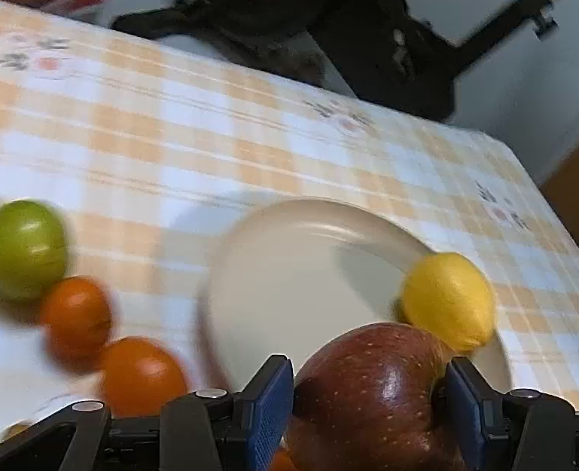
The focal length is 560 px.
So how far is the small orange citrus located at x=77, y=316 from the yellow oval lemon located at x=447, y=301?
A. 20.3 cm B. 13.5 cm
A
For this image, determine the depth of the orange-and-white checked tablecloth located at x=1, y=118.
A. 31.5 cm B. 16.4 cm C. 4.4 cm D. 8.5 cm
A
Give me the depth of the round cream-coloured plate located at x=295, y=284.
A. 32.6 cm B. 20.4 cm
A
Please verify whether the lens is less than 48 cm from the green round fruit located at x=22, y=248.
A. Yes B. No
A
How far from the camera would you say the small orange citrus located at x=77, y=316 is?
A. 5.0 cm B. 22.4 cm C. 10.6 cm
B
